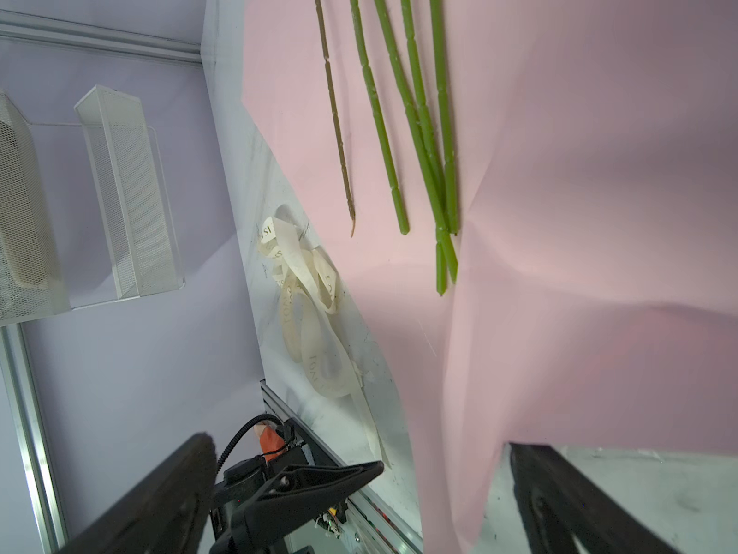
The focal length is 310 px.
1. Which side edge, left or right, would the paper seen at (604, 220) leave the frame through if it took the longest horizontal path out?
Left
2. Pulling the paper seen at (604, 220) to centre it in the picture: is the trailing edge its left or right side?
Right
